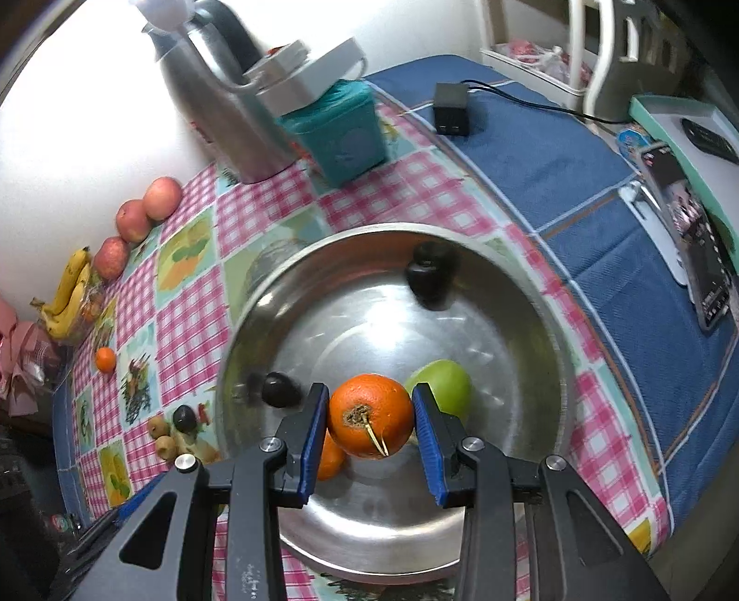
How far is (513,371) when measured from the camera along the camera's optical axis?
158 mm

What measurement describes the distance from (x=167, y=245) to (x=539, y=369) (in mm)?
453

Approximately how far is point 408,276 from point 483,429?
11.1cm

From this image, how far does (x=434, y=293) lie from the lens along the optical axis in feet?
0.606

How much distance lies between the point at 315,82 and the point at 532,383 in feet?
0.863

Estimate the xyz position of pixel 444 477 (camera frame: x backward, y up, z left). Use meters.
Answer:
(-0.063, -0.047, -0.020)

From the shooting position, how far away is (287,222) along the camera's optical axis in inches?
10.58

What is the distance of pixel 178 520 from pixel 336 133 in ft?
0.848

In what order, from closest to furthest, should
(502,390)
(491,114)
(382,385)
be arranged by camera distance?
(382,385) < (502,390) < (491,114)

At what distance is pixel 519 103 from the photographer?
0.850 feet

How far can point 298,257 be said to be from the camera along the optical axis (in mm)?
203

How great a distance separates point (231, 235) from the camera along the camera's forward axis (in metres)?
0.289

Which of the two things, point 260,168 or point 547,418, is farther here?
point 260,168

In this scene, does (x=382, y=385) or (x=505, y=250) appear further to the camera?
(x=505, y=250)

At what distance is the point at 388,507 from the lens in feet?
0.491

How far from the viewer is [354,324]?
20.8 centimetres

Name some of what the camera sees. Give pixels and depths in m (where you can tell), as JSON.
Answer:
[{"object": "white wall", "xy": [67, 115]}, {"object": "teal box", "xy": [341, 134], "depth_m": 0.215}, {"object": "checked tablecloth", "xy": [192, 296], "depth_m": 0.274}, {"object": "steel kettle", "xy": [220, 101], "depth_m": 0.214}, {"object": "steel bowl", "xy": [532, 296], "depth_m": 0.146}]

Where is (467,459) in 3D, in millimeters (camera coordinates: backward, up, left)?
(-68, -44, -28)
